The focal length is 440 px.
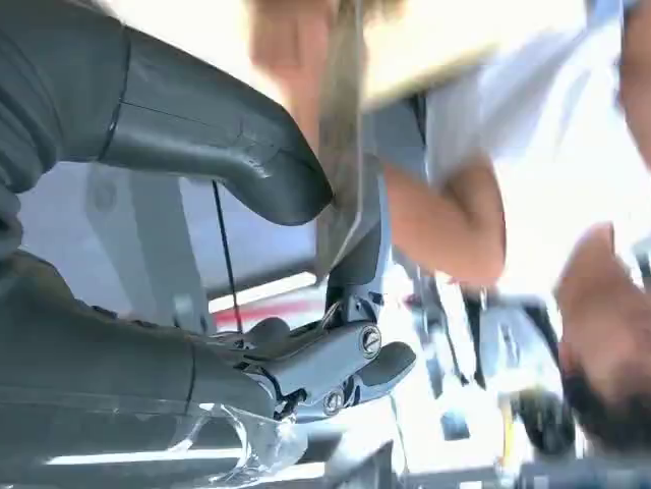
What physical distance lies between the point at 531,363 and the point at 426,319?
1.481 feet

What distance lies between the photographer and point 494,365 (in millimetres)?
1765

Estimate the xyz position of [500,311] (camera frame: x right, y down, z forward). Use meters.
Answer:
(0.712, 0.271, 1.786)

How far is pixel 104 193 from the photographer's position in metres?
1.352

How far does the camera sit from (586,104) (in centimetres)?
59.9

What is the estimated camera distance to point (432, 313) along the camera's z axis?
1.957 m

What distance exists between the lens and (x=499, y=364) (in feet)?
5.760

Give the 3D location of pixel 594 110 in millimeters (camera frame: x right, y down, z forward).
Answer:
(370, -184, 603)

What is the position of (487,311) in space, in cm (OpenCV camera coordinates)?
(66.5, 27.4, 180.4)

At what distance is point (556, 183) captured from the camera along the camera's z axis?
620 millimetres

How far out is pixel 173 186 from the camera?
1464 mm

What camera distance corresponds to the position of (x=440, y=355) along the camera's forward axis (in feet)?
6.265

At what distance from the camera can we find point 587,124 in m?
0.604
